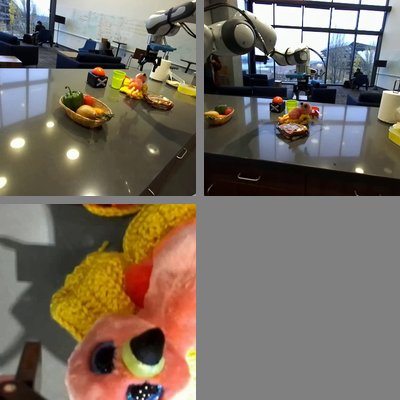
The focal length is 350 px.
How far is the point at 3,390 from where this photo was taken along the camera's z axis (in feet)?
0.357

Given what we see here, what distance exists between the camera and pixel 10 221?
12.24 inches

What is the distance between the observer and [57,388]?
13.80 inches

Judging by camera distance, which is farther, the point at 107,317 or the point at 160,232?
the point at 160,232

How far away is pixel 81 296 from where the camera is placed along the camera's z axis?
0.255 m

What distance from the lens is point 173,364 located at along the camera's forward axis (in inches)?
7.80

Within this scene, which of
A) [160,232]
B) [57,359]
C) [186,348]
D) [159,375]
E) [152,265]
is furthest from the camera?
[57,359]

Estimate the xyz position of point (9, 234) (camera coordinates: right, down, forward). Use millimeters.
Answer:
(-80, -62, 314)

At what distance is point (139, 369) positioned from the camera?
18.5cm

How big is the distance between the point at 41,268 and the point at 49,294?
0.083ft

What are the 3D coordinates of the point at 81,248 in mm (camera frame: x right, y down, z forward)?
(-15, -48, 316)

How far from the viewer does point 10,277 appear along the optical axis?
12.72 inches

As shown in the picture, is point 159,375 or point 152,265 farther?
point 152,265

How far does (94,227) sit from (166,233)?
0.067m

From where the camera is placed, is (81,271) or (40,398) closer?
(40,398)

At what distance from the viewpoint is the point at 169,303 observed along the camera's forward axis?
220 millimetres

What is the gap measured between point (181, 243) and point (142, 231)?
59mm

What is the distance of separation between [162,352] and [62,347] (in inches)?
6.68

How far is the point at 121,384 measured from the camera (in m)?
0.190

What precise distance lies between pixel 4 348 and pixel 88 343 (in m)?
0.157

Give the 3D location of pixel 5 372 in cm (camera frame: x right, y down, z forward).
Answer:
(-9.5, 7.3, 34.9)

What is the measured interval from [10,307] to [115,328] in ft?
0.503

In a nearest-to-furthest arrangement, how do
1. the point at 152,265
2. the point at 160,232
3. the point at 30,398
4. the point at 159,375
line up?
the point at 30,398
the point at 159,375
the point at 152,265
the point at 160,232
